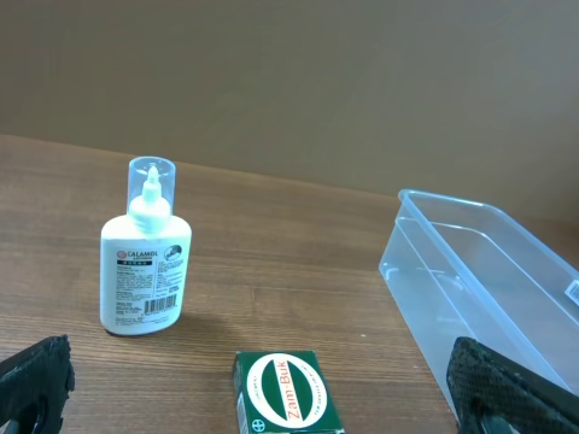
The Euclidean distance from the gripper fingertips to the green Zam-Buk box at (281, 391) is 18.8 centimetres.
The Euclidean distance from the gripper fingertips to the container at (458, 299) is 27.9 centimetres.
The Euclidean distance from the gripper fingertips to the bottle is 18.5 centimetres.
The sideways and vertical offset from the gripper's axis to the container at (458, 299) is 16.2 centimetres right and 12.9 centimetres down.
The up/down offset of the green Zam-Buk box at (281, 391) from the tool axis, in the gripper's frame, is 14.8 centimetres down.
